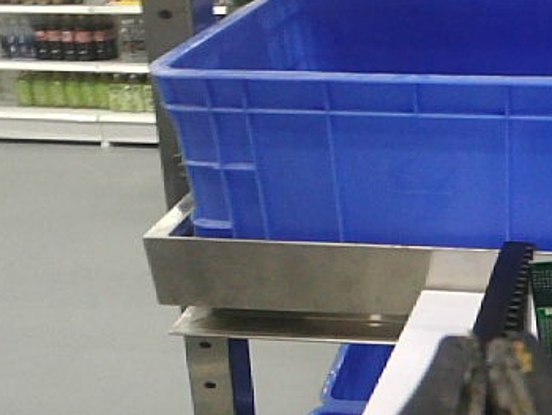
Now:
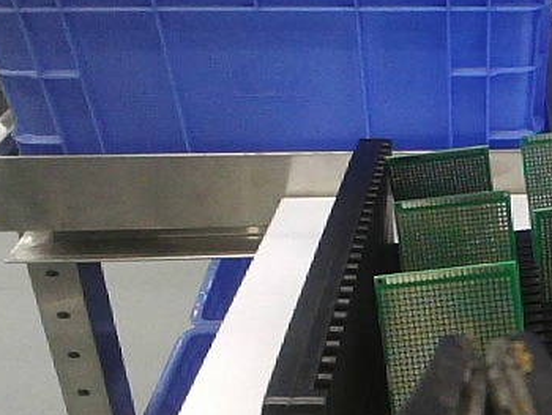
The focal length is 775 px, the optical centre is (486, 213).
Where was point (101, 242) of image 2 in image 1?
[254, 320]
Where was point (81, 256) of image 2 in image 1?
[234, 332]
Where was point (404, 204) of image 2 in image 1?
[546, 310]
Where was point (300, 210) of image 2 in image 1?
[438, 303]
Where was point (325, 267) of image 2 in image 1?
hidden
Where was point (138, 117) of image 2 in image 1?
[300, 207]
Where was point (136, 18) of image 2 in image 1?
[309, 119]
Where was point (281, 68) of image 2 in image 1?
[432, 169]
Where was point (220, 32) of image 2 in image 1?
[380, 134]
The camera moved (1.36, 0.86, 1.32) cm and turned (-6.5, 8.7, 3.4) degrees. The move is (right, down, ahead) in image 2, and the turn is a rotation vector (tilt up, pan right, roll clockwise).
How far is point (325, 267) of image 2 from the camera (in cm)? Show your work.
Same point in image 1: hidden, so can't triangulate
Depth ≈ 33.2 cm
